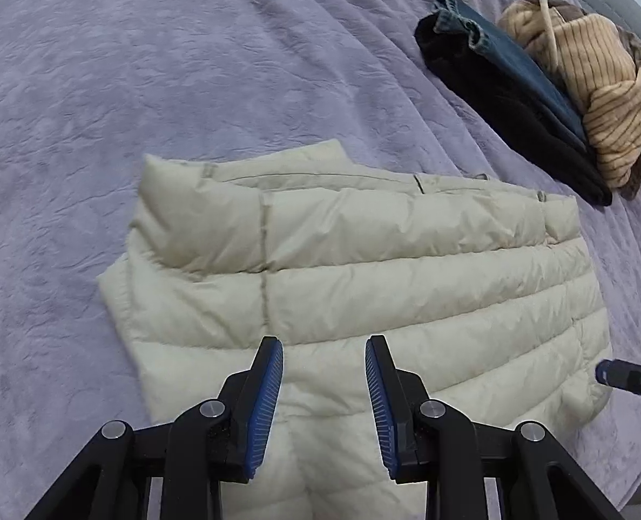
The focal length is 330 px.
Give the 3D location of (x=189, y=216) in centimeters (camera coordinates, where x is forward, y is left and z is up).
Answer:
(17.8, 7.5, 2.5)

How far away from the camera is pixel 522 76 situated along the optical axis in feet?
1.175

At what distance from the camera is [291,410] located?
0.566 feet

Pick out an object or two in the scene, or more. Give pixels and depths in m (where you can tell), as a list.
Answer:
- black garment [501, 108]: 0.389 m
- tan ribbed knit [598, 81]
- lilac plush blanket [215, 27]: 0.315 m

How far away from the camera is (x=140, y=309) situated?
16.4cm

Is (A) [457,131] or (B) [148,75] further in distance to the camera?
(A) [457,131]

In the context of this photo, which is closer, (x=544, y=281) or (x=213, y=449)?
(x=213, y=449)

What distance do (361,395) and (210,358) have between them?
0.090 meters

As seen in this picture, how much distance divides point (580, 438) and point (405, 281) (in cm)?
30.1

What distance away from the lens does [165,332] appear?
16.5 cm

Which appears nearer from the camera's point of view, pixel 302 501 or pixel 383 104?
pixel 302 501

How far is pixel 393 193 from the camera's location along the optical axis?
236 mm

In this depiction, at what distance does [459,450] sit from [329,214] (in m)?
0.165

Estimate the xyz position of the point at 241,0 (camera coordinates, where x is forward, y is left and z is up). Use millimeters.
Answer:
(353, 113, 366)

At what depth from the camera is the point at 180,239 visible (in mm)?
178

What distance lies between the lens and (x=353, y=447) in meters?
0.175

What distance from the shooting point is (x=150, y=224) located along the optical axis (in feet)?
0.585

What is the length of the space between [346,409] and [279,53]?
35.4 cm
